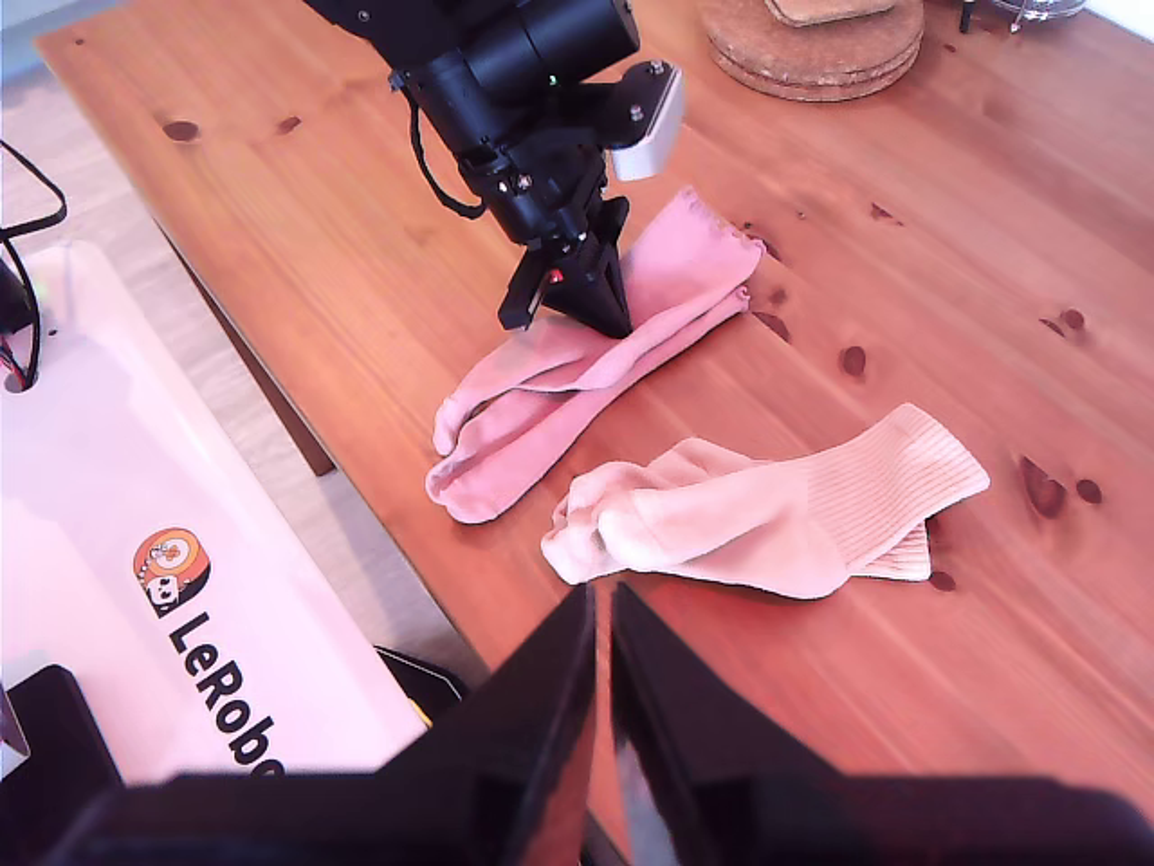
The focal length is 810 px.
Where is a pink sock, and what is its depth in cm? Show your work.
Location: (787, 527)
Edge pixels: (545, 553), (987, 480)
Size in pixels = √((987 - 545)² + (553 - 480)²) = 448 px
Physical size ≈ 23.6 cm
Distance from the camera = focal length × physical size / size in pixels = 810 × 23.6 / 448 = 42.7 cm
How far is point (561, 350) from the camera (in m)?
0.509
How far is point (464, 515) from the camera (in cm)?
45.4
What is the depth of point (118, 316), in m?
0.531
